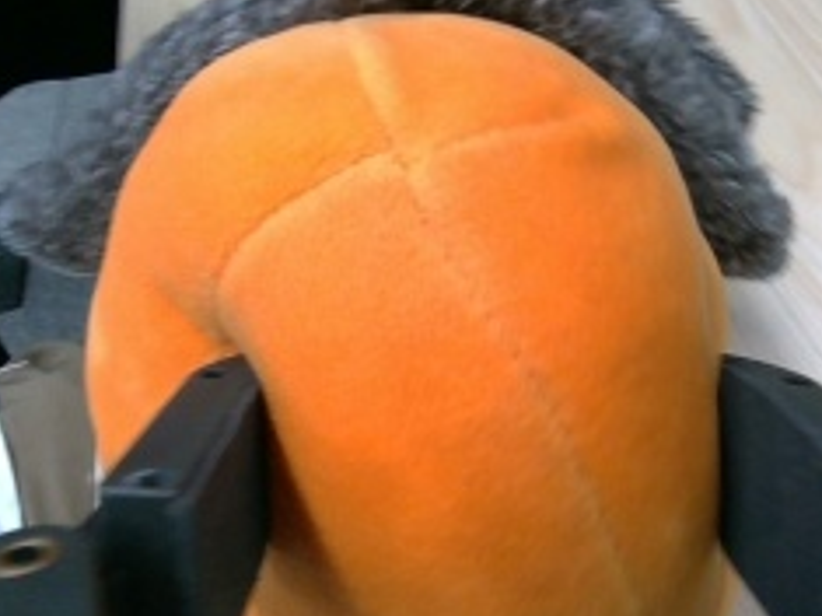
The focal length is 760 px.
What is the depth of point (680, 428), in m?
0.088
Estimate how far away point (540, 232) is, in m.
0.082
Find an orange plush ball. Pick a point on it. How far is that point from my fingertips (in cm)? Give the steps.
Where the fingertips would meet: pixel (479, 394), depth ≈ 11.2 cm
Orange plush ball: pixel (407, 229), depth ≈ 8.1 cm
Forward = object depth − fingertip depth = 8.1 − 11.2 = -3.1 cm
Right of the fingertips ≈ -1.0 cm
Down from the fingertips ≈ -1.9 cm
Straight-line distance = √(forward² + right² + down²) = √((-3.1)² + (-1.0)² + (-1.9)²) = 3.8 cm
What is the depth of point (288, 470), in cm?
8.7
